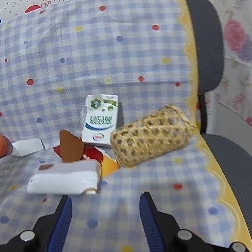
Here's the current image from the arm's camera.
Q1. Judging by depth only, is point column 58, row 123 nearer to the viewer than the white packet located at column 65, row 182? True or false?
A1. false

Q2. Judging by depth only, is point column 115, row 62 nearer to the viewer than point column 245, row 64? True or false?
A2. true

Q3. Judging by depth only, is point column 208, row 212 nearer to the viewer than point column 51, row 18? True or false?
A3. true

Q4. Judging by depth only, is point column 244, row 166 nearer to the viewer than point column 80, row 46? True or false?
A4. true

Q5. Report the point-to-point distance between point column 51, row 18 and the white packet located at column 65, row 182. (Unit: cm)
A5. 35.7

